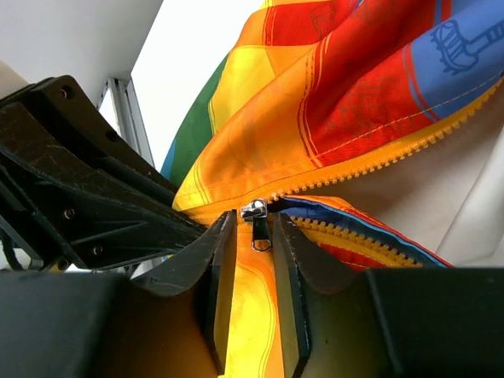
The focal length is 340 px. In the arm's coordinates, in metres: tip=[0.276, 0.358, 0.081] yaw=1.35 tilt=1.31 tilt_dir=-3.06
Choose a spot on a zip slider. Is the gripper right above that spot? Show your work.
Zip slider: at (255, 212)
Spot straight below the gripper: (253, 218)
Error right in the image ≈ 0.005 m
Error up in the image ≈ 0.002 m
Image right, in the arm's axes = (cos(yaw), sin(yaw)) = (cos(1.35), sin(1.35)) = (0.219, 0.976)
Image up, in the arm's axes = (-sin(yaw), cos(yaw)) = (-0.976, 0.219)
Move = error right * image right + error up * image up = 0.005 * (0.219, 0.976) + 0.002 * (-0.976, 0.219) = (-0.001, 0.005) m
Target = tip + move = (0.276, 0.358) + (-0.001, 0.005) = (0.275, 0.363) m
Length of the move = sqrt((-0.001)^2 + 0.005^2) = 0.005 m
Lined up (within 0.02 m)? 0.005 < 0.02, so yes
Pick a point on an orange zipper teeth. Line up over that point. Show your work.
Orange zipper teeth: at (356, 239)
Spot straight below the gripper: (253, 218)
Error right in the image ≈ 0.037 m
Error up in the image ≈ -0.011 m
Image right, in the arm's axes = (cos(yaw), sin(yaw)) = (cos(1.35), sin(1.35)) = (0.219, 0.976)
Image up, in the arm's axes = (-sin(yaw), cos(yaw)) = (-0.976, 0.219)
Move = error right * image right + error up * image up = 0.037 * (0.219, 0.976) + (-0.011) * (-0.976, 0.219) = (0.019, 0.034) m
Target = tip + move = (0.276, 0.358) + (0.019, 0.034) = (0.295, 0.392) m
Length of the move = sqrt(0.019^2 + 0.034^2) = 0.039 m
Lined up before the move (within 0.02 m)? 0.039 >= 0.02, so no
